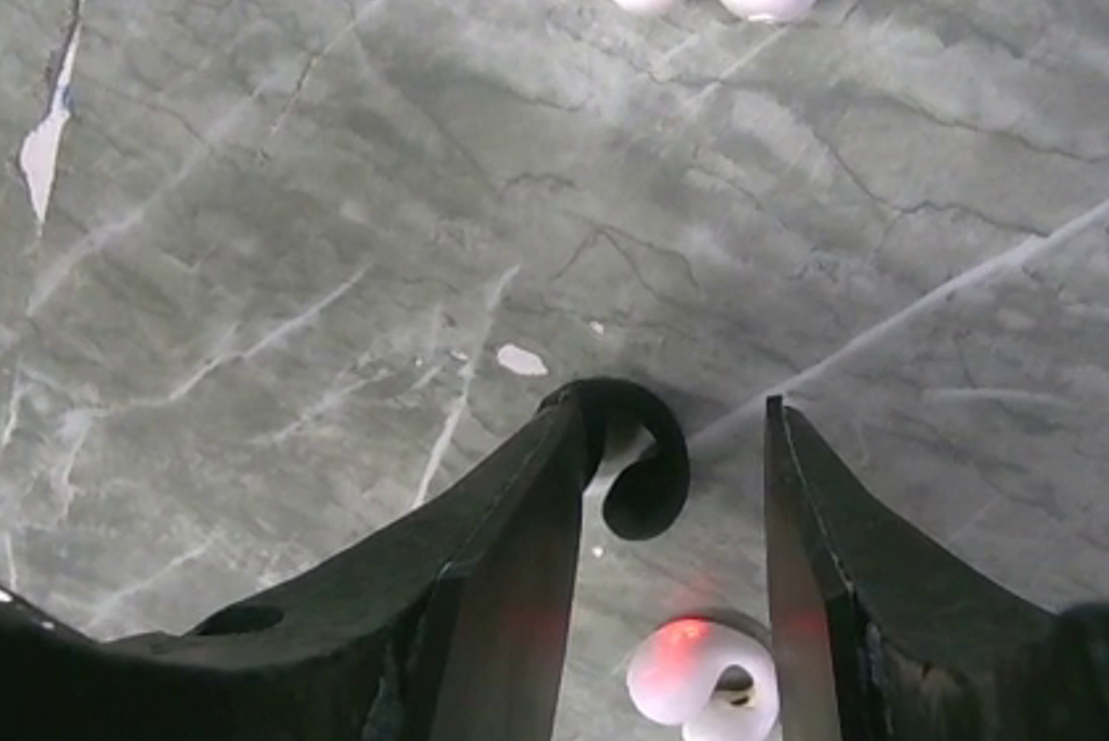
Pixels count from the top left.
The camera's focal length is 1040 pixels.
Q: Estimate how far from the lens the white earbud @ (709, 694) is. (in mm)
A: 174 millimetres, roughly.
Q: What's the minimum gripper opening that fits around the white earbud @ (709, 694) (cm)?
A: Somewhere near 2.7 centimetres.
